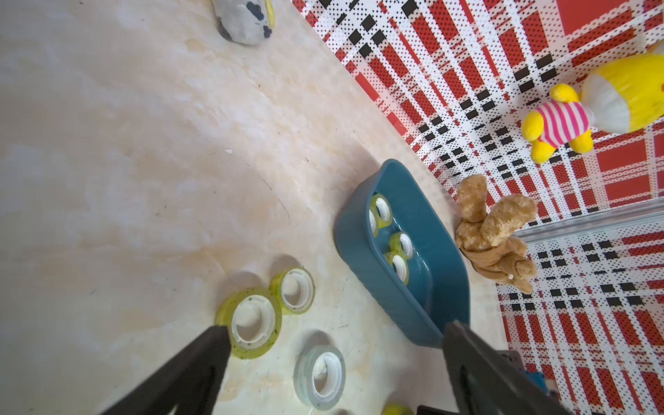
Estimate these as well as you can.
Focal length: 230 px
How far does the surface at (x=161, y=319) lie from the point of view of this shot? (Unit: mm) 155 millimetres
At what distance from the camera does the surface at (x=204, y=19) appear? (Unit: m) 0.255 metres
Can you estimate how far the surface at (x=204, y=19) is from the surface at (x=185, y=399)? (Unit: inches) 12.7 inches
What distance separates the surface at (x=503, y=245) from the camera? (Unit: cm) 53.2 centimetres
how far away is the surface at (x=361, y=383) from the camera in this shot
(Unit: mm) 255 millimetres
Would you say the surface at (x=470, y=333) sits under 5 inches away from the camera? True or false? True
